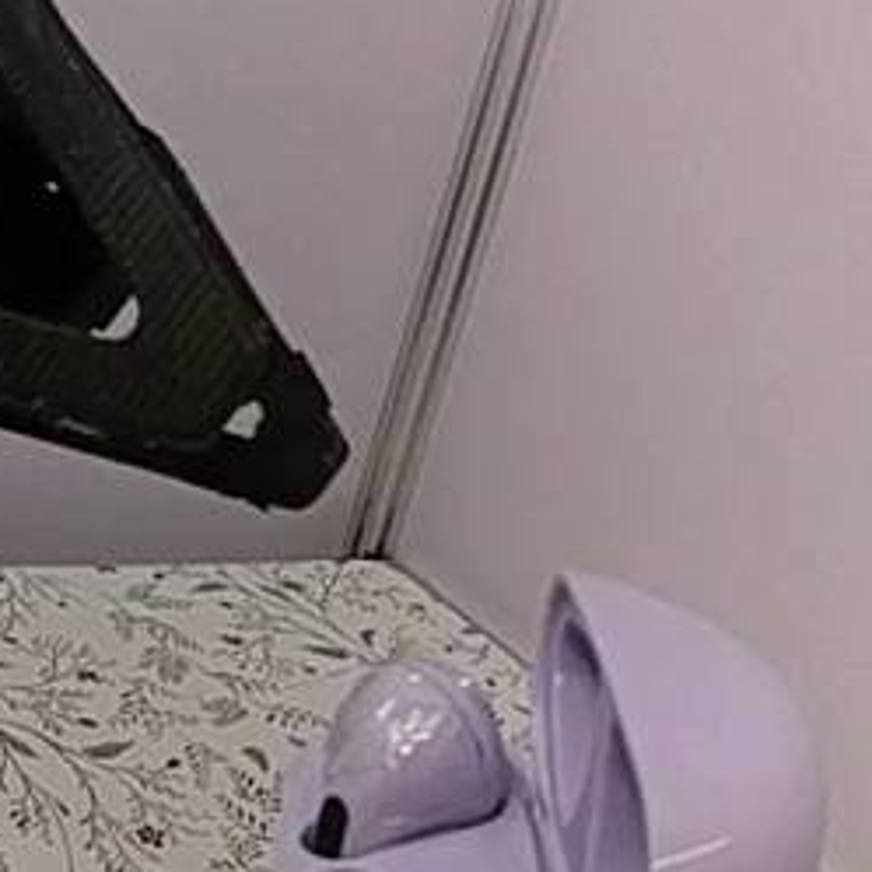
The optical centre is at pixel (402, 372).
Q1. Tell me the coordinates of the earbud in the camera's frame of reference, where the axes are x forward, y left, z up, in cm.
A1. (8.3, -0.1, -2.7)

